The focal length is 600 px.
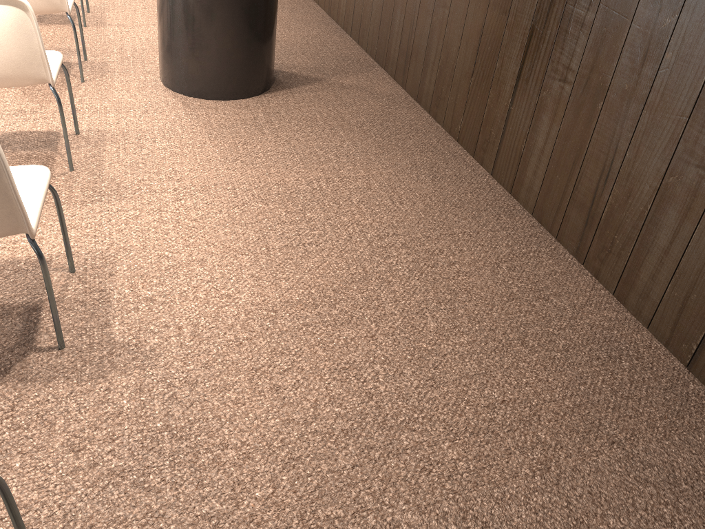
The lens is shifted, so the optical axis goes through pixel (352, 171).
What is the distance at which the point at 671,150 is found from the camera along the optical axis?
7.75ft

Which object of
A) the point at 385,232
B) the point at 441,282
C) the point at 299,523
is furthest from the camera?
the point at 385,232

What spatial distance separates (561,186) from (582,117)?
0.37 m

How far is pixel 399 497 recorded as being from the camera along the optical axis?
5.76 ft

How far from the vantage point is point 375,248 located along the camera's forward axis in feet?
9.18

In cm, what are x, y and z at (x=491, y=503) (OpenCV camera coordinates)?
(41, 98, 177)

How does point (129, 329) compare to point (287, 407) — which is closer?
point (287, 407)

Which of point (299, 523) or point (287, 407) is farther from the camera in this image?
point (287, 407)

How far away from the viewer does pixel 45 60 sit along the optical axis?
2759 millimetres

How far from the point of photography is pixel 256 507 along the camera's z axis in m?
1.68

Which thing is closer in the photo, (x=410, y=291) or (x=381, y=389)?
(x=381, y=389)

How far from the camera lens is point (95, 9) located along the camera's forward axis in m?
5.41

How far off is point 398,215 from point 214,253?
95 cm

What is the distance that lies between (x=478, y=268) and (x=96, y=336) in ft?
5.29

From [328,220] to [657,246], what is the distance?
4.75 ft

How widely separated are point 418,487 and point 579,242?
1535 mm

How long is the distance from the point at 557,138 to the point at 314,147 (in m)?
1.39

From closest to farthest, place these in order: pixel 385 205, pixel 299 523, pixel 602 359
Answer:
pixel 299 523 < pixel 602 359 < pixel 385 205

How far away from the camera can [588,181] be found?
2.81 metres

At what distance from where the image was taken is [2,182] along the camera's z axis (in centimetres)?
171

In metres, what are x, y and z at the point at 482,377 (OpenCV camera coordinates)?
(0.47, 0.75, 2.19)

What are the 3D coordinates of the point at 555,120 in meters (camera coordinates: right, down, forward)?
(1.01, -0.25, 3.00)

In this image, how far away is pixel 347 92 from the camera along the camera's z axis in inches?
174
